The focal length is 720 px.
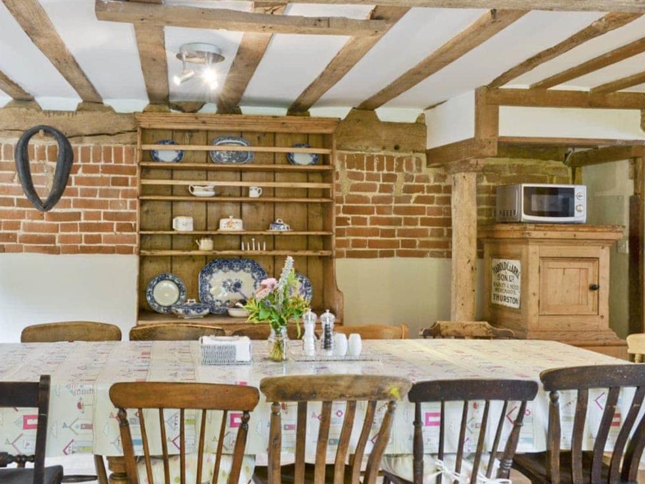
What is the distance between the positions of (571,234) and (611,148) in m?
0.88

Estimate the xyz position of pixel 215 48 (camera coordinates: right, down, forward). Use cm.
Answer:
(-53, -95, 353)

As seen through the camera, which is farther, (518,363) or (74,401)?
(518,363)

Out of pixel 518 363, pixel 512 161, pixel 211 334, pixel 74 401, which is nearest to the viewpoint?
pixel 74 401

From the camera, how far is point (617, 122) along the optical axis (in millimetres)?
4671

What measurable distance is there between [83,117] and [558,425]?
3832mm

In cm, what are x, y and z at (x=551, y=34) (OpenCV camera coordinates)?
(105, -95, 329)

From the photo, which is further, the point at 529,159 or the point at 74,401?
the point at 529,159

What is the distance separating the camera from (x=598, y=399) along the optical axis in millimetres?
2603

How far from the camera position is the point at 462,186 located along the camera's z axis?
16.1 feet

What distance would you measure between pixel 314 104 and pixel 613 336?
2.56 meters

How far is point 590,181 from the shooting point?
569 cm

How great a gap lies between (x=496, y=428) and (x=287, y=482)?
753 millimetres

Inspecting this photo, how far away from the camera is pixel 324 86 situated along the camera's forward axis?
434 cm

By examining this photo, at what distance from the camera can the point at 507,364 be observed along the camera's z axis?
291 centimetres

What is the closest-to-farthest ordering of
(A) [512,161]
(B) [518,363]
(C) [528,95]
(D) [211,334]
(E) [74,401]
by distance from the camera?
(E) [74,401]
(B) [518,363]
(D) [211,334]
(C) [528,95]
(A) [512,161]

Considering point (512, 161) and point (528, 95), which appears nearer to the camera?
point (528, 95)

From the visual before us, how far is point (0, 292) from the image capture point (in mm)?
4872

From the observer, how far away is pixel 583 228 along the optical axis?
15.4 ft

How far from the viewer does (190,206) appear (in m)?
5.07

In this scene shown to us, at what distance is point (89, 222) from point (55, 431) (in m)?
2.81

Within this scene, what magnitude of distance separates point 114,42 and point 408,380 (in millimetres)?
2304

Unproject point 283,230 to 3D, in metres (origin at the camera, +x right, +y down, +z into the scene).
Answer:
(-0.27, -0.08, 4.91)
